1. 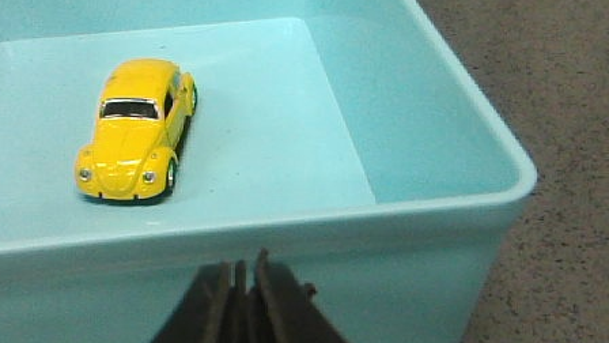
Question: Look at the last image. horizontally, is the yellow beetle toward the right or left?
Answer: Left

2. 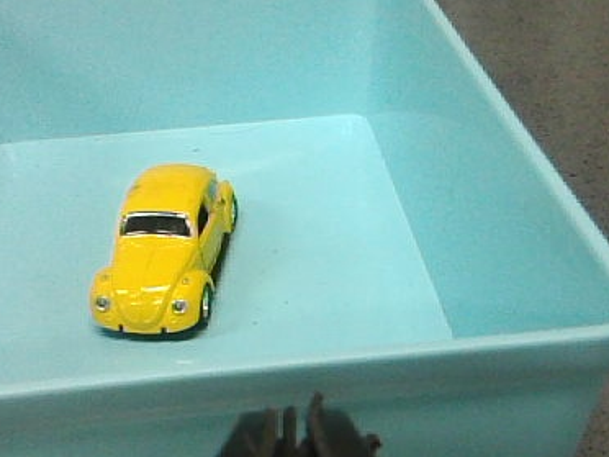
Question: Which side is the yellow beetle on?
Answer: Left

